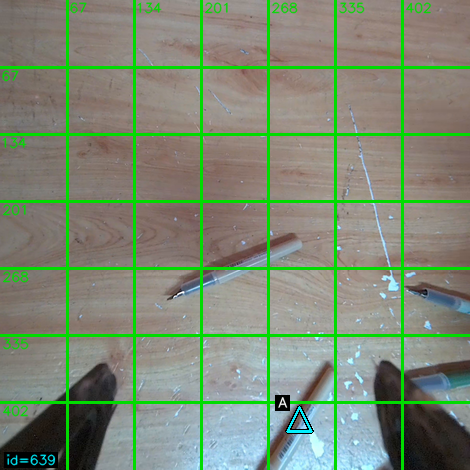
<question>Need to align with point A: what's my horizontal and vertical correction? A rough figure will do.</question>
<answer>right: 5 centimeters, then down: 13 centimeters</answer>
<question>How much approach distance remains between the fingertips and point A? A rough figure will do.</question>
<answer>6 centimeters</answer>
